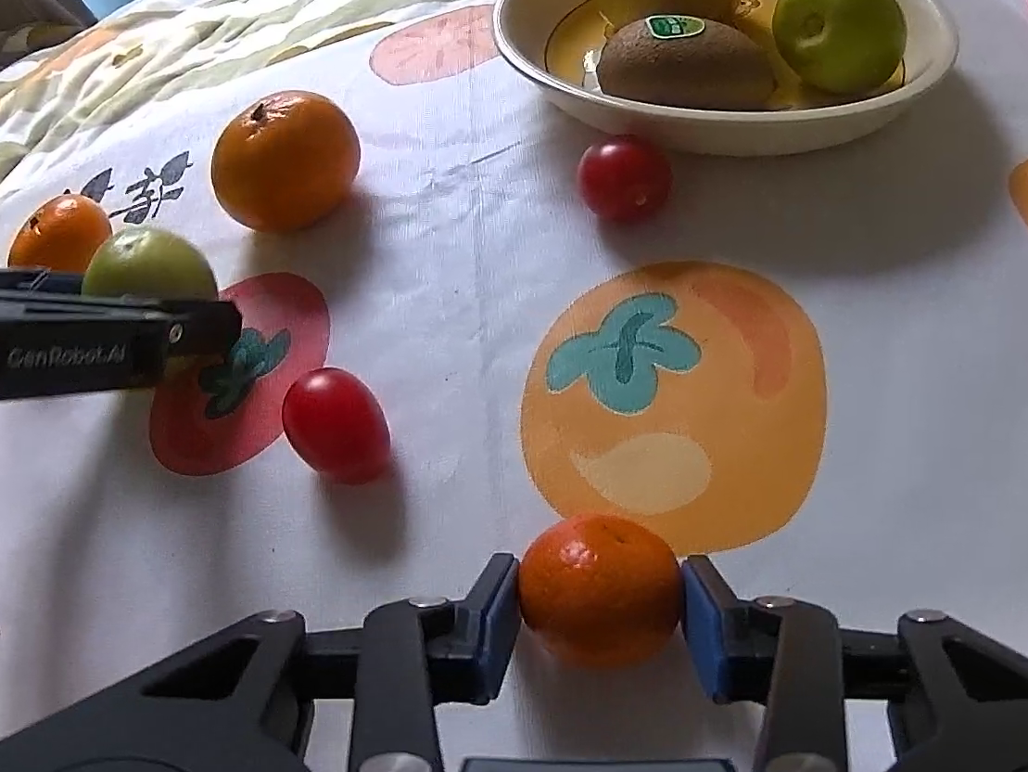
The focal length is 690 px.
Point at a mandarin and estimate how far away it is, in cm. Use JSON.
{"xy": [598, 584], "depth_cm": 12.5}
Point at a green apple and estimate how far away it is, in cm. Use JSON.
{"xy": [835, 22], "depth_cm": 22.0}
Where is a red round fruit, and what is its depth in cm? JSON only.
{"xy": [336, 429], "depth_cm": 17.9}
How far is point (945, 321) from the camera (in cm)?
19.9
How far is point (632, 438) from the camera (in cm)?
19.1
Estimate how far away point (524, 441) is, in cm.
19.5
